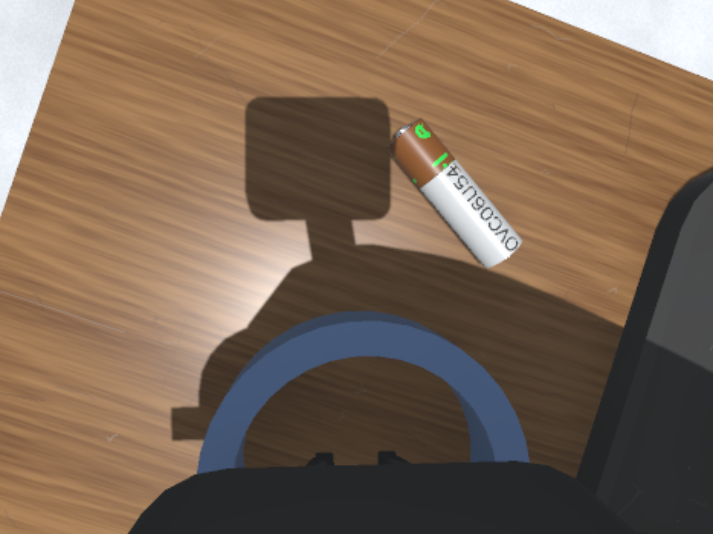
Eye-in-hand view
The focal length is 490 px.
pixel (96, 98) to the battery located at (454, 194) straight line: 0.116 m
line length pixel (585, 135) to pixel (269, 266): 0.114 m
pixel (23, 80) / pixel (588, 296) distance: 0.198 m
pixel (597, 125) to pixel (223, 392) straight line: 0.153 m
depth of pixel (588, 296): 0.169 m
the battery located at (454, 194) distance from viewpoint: 0.149 m
